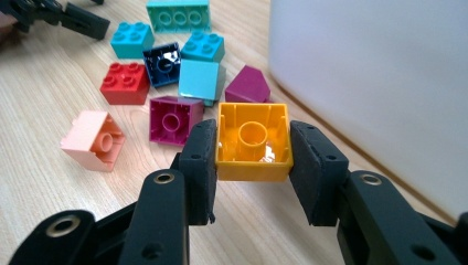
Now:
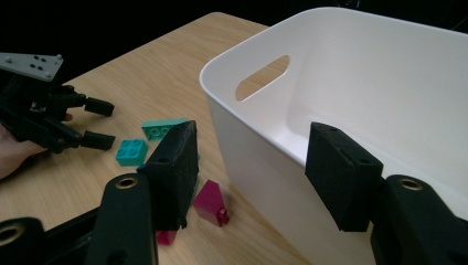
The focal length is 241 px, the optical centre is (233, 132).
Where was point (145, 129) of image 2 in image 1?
[151, 12]
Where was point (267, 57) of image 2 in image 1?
out of view
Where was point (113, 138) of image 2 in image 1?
[106, 23]
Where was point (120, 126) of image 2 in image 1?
[116, 16]
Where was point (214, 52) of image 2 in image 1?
out of view
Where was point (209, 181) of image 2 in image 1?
[246, 67]
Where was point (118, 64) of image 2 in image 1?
out of view
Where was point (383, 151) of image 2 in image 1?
out of view
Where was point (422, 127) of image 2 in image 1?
out of view
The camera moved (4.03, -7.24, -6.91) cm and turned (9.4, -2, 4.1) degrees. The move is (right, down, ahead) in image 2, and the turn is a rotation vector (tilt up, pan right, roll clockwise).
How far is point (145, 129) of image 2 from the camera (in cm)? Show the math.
Same point in image 1: (151, 12)
Lens distortion: small
With the camera's turn undone = (151, 12) rotated by (-9.4, 2, -4.1) degrees = (159, 64)
Shift in y = 64 - 129 = -65 px
Pixels from centre = 64 - 132 = -68 px
Depth = (focal length * move down - pixels from centre * move ahead) / shift = (241 * (-7.24) - (-68) * (-6.91)) / (-65) = (-1744.84 - 469.88) / (-65) = -2214.72 / (-65) = 34.1 cm
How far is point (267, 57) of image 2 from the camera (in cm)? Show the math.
Same point in image 1: out of view, so can't triangulate
Estimated depth ≈ 24.5 cm
